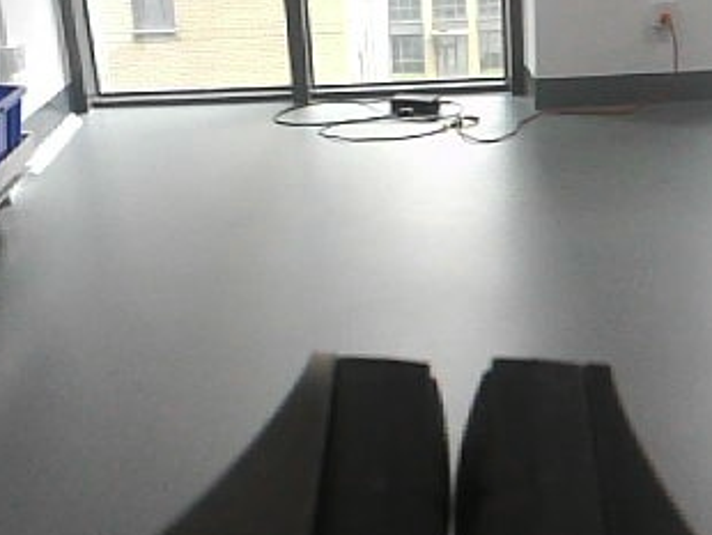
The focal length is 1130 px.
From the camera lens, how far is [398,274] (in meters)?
2.551

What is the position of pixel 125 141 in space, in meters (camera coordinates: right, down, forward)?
(-0.753, -0.416, 3.757)

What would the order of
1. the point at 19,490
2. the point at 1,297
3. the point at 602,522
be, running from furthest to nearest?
the point at 1,297 → the point at 19,490 → the point at 602,522

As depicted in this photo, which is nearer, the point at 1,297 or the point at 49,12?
the point at 1,297

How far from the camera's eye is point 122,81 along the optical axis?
4203 millimetres

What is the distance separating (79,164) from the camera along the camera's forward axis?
3.544 meters

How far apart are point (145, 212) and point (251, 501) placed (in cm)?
302.6

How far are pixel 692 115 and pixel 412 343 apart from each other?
73.94 inches

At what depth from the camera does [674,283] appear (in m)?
2.396

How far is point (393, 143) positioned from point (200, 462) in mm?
1867

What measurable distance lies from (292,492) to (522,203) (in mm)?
2893

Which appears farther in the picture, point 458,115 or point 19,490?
point 458,115

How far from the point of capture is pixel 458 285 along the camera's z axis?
2458 millimetres

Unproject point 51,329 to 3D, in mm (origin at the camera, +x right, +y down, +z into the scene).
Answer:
(-620, 124, 2390)

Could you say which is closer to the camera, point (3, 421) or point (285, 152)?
point (3, 421)

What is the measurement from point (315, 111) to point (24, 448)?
2.258 metres

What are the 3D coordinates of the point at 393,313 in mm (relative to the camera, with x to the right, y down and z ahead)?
(79, 94, 2347)

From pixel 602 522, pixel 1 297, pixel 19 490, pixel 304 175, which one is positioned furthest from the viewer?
pixel 304 175

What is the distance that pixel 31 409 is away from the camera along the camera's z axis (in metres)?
2.064

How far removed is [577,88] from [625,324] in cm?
178.1

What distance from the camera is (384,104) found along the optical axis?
13.227 feet

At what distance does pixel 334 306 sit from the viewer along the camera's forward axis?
240.5 centimetres

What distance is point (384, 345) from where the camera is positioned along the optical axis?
2.216m
